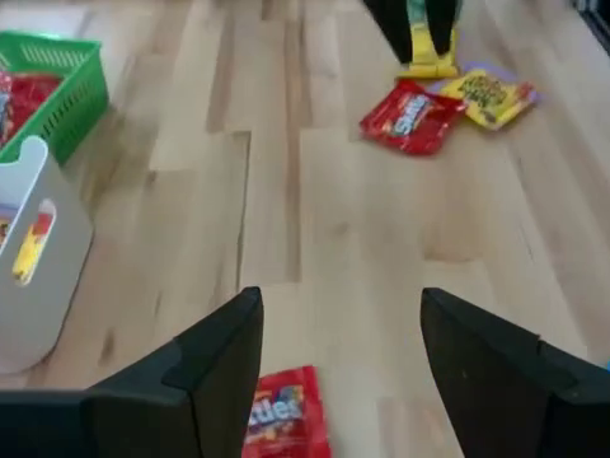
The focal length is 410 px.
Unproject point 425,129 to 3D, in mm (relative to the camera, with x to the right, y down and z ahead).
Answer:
(103, -86, 354)

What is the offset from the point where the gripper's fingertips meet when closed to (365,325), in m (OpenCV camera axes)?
(0.029, 0.043, 0.160)

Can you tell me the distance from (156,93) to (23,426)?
0.43m

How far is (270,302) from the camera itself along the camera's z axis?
0.28m

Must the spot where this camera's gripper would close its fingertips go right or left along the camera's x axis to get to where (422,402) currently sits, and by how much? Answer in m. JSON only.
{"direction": "right", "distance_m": 0.059}

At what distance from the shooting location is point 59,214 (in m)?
0.27

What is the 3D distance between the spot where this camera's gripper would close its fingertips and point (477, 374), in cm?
3.9

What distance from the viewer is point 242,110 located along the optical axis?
1.299 ft

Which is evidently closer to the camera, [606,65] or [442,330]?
[442,330]

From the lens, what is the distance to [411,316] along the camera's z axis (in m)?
0.27

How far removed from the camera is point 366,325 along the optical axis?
0.883 ft

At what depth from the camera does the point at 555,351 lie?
0.07 meters

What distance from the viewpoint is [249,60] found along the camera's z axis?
0.44 meters

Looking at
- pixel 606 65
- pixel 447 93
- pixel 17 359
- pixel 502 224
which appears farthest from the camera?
pixel 606 65

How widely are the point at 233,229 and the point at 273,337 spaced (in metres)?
0.09

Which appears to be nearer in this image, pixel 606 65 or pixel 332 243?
pixel 332 243

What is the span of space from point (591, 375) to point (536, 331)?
0.23 meters

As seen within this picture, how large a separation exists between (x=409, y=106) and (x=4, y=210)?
340 millimetres

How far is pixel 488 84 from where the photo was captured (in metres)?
0.38

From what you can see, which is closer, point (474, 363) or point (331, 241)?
point (474, 363)

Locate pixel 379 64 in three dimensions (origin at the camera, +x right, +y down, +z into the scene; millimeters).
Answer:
(77, -171, 427)

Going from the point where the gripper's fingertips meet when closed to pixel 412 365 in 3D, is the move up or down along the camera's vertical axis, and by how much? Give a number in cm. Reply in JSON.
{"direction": "down", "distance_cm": 6.4}

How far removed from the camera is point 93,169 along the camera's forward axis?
360 millimetres

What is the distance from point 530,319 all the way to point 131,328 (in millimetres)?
264

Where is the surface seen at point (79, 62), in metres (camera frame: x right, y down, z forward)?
(-0.211, -0.155, 0.384)

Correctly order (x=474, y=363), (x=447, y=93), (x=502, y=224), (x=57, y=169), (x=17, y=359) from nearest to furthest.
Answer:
(x=474, y=363) → (x=17, y=359) → (x=57, y=169) → (x=502, y=224) → (x=447, y=93)
